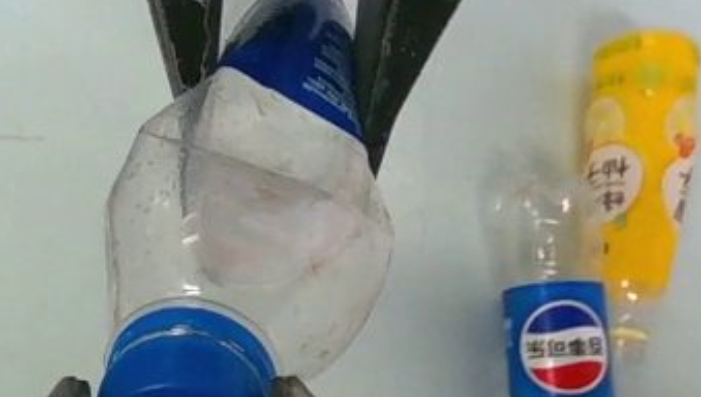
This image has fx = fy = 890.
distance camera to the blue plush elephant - not in view
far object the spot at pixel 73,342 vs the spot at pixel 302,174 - the spot at pixel 73,342
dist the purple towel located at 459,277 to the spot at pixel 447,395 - not in view
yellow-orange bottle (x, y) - 644,143
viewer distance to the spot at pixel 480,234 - 0.586 m
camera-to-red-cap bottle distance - no red-cap bottle in this image
